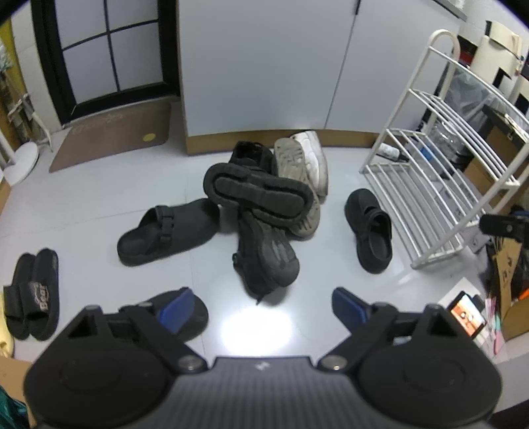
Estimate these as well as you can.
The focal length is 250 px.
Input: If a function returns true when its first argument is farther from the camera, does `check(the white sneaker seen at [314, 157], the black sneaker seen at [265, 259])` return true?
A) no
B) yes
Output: B
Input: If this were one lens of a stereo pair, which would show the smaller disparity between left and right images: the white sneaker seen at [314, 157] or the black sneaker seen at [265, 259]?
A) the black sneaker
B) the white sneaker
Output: B
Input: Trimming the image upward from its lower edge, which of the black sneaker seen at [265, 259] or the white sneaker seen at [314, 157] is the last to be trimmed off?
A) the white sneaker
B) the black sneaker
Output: A
